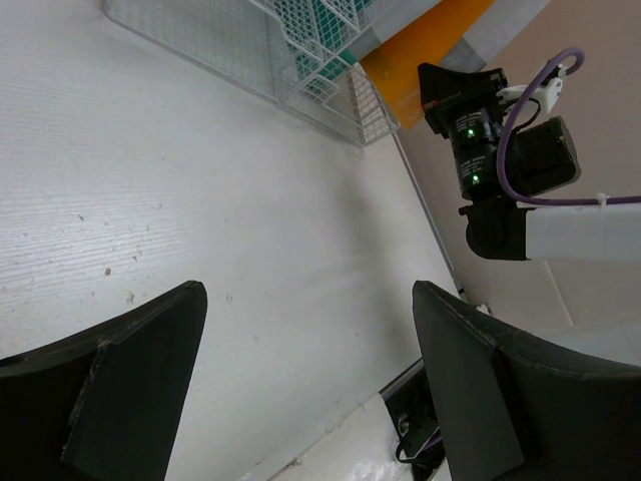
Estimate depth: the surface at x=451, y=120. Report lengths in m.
0.480
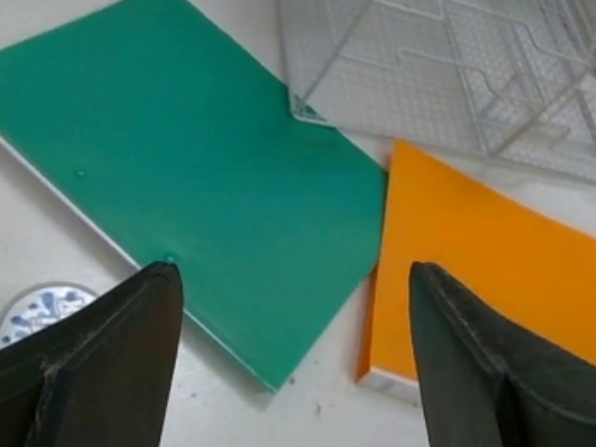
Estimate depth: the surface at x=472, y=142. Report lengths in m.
0.677
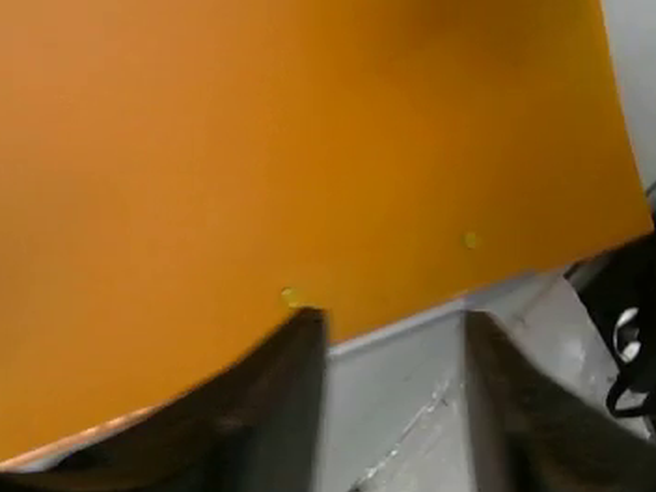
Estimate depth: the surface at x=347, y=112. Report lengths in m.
0.298
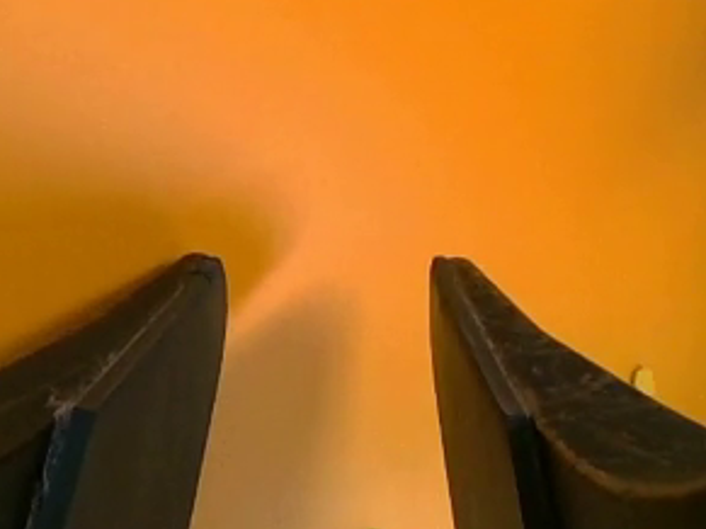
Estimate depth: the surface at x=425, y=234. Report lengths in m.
0.183
